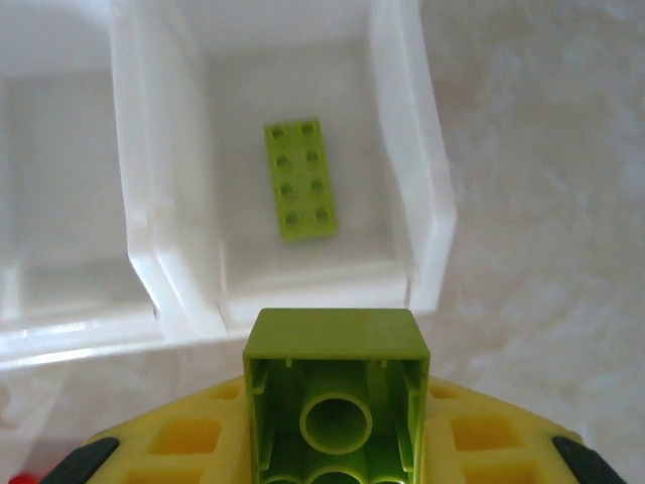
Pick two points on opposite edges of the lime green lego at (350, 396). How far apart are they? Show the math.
True size ≈ 3.0 cm
Opposite edges: (248, 396), (424, 396)
Size in the image = 424 - 248 = 176 px
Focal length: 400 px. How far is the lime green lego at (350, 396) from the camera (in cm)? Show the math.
Distance = focal length × true size / size in the image = 400 × 3.0 / 176 = 6.8 cm
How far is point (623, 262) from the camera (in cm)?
23.5
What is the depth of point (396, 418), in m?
0.070
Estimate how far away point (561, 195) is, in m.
0.240
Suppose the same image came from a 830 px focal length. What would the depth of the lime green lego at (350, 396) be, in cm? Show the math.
Distance = focal length × true size / size in the image = 830 × 3.0 / 176 = 14.1 cm
